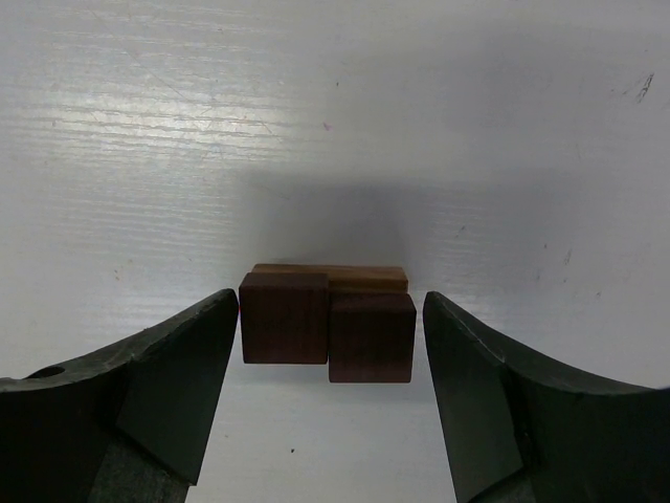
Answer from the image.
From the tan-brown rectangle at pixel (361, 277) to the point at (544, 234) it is 3.0 inches.
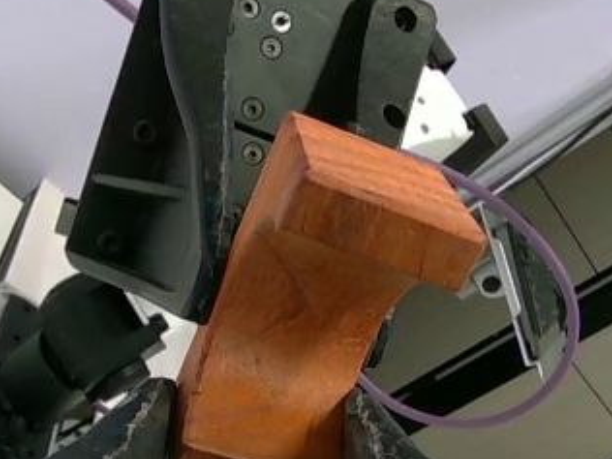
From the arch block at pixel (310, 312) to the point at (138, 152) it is 3.7 inches.
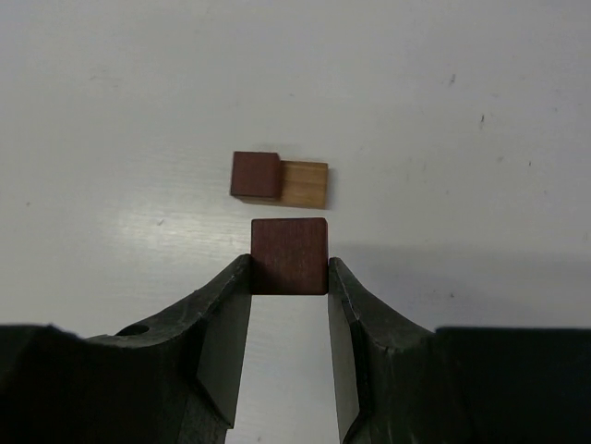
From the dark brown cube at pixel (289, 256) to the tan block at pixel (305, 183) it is 4.3 inches.
